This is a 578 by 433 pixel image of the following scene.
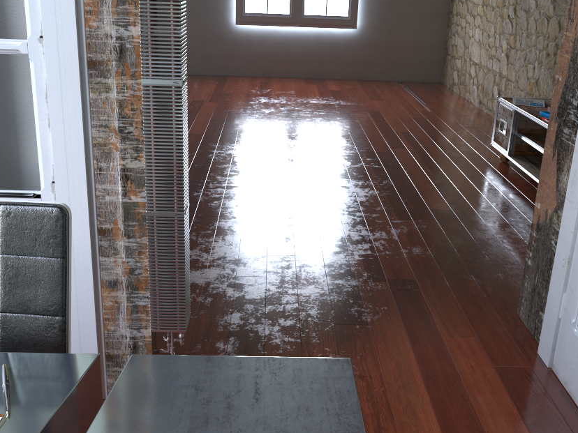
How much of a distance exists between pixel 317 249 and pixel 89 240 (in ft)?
5.13

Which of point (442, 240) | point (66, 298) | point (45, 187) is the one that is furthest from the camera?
point (442, 240)

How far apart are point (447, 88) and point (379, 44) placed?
1083 mm

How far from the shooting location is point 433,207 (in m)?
3.90

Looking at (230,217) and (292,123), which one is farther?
(292,123)

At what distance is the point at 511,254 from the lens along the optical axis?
330cm

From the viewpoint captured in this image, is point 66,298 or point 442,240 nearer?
point 66,298

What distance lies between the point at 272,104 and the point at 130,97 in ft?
16.1

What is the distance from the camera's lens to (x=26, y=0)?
165 cm

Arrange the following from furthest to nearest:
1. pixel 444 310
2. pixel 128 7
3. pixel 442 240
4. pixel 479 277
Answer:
pixel 442 240 > pixel 479 277 > pixel 444 310 > pixel 128 7

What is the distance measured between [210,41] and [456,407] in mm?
6753

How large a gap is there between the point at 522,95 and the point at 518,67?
29cm

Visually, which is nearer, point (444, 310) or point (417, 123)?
point (444, 310)

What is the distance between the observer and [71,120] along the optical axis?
176 centimetres

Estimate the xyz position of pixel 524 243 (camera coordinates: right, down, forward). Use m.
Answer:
(1.30, 0.15, 3.44)

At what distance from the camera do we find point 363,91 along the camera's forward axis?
7459mm

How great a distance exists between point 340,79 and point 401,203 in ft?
15.1

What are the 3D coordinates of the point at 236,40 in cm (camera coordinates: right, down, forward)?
(-69, -233, 802)

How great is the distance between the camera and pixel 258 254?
320 centimetres

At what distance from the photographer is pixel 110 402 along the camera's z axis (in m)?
1.12

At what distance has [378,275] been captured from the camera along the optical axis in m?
3.03

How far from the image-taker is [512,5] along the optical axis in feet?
19.1

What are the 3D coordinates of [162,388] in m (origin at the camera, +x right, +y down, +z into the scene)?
(-0.23, 0.31, 1.16)
